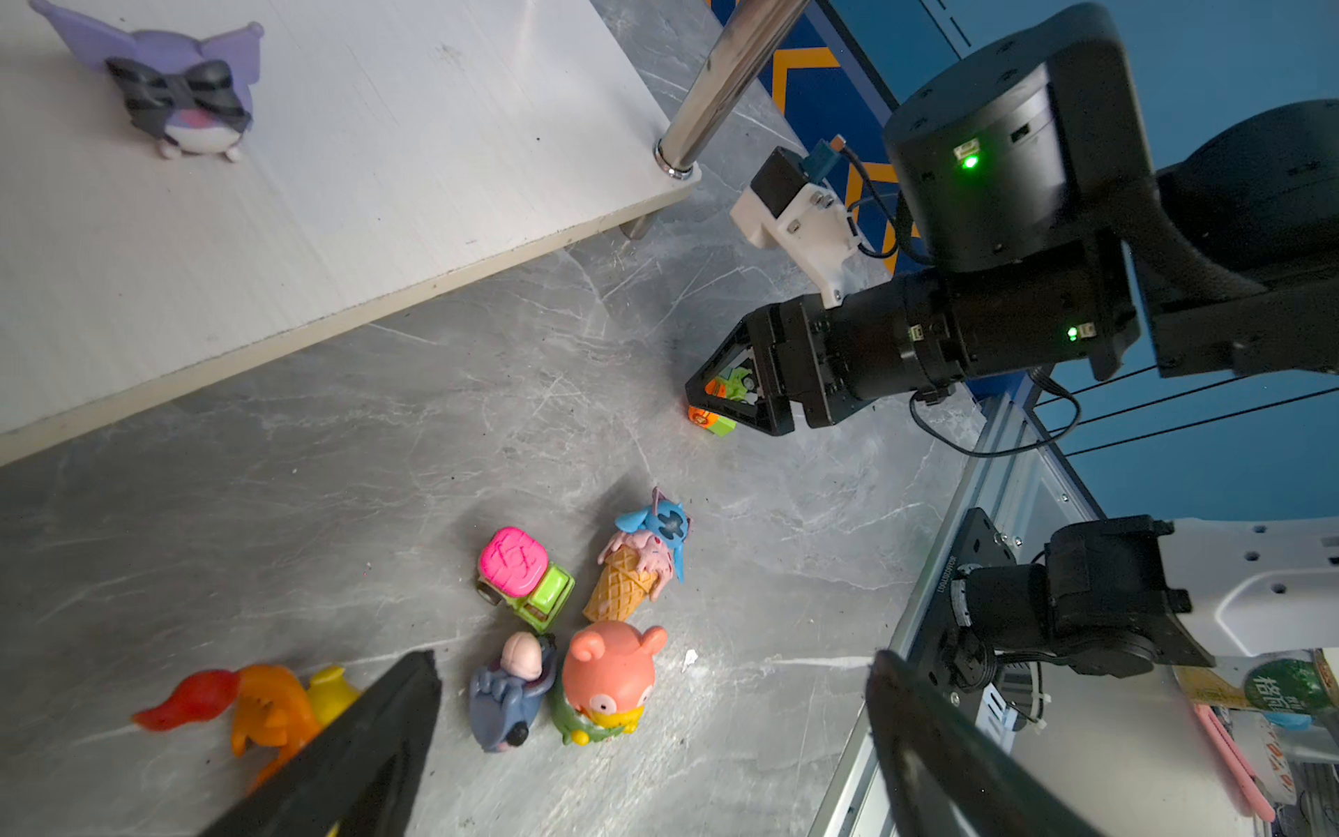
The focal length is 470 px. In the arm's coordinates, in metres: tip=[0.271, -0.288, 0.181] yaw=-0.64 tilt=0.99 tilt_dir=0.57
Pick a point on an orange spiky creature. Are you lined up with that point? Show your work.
Orange spiky creature: at (267, 706)
Going straight down, the gripper lands at: (484, 658)
Offset right in the image ≈ -0.077 m
Offset up in the image ≈ -0.011 m
Image right, in the arm's axes = (cos(yaw), sin(yaw)) = (cos(-0.64), sin(-0.64)) = (0.802, -0.597)
Image up, in the arm's axes = (-sin(yaw), cos(yaw)) = (0.597, 0.802)
Move = offset right * image right + offset up * image up = -0.077 * (0.802, -0.597) + (-0.011) * (0.597, 0.802) = (-0.068, 0.037) m
New position = tip + move = (0.271, -0.288) + (-0.068, 0.037) = (0.203, -0.251) m
Length of the move = sqrt((-0.068)^2 + 0.037^2) = 0.077 m
Lined up (within 0.02 m)? 0.077 >= 0.02, so no
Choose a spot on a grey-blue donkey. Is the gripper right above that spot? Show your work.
Grey-blue donkey: at (511, 696)
Going straight down, the gripper lands at: (484, 658)
Offset right in the image ≈ 0.006 m
Offset up in the image ≈ -0.013 m
Image right, in the arm's axes = (cos(yaw), sin(yaw)) = (cos(-0.64), sin(-0.64)) = (0.802, -0.597)
Image up, in the arm's axes = (-sin(yaw), cos(yaw)) = (0.597, 0.802)
Move = offset right * image right + offset up * image up = 0.006 * (0.802, -0.597) + (-0.013) * (0.597, 0.802) = (-0.003, -0.014) m
New position = tip + move = (0.271, -0.288) + (-0.003, -0.014) = (0.268, -0.302) m
Length of the move = sqrt((-0.003)^2 + (-0.014)^2) = 0.014 m
Lined up (within 0.02 m)? 0.014 < 0.02, so yes
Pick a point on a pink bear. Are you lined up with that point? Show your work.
Pink bear: at (612, 681)
Going straight down, the gripper lands at: (484, 658)
Offset right in the image ≈ 0.042 m
Offset up in the image ≈ -0.008 m
Image right, in the arm's axes = (cos(yaw), sin(yaw)) = (cos(-0.64), sin(-0.64)) = (0.802, -0.597)
Image up, in the arm's axes = (-sin(yaw), cos(yaw)) = (0.597, 0.802)
Move = offset right * image right + offset up * image up = 0.042 * (0.802, -0.597) + (-0.008) * (0.597, 0.802) = (0.029, -0.031) m
New position = tip + move = (0.271, -0.288) + (0.029, -0.031) = (0.300, -0.319) m
Length of the move = sqrt(0.029^2 + (-0.031)^2) = 0.042 m
Lined up (within 0.02 m)? 0.042 >= 0.02, so no
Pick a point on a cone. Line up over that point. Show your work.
Cone: at (642, 559)
Going straight down, the gripper lands at: (484, 658)
Offset right in the image ≈ 0.066 m
Offset up in the image ≈ 0.043 m
Image right, in the arm's axes = (cos(yaw), sin(yaw)) = (cos(-0.64), sin(-0.64)) = (0.802, -0.597)
Image up, in the arm's axes = (-sin(yaw), cos(yaw)) = (0.597, 0.802)
Move = offset right * image right + offset up * image up = 0.066 * (0.802, -0.597) + 0.043 * (0.597, 0.802) = (0.079, -0.005) m
New position = tip + move = (0.271, -0.288) + (0.079, -0.005) = (0.350, -0.293) m
Length of the move = sqrt(0.079^2 + (-0.005)^2) = 0.079 m
Lined up to begin with (within 0.02 m)? 0.079 >= 0.02, so no
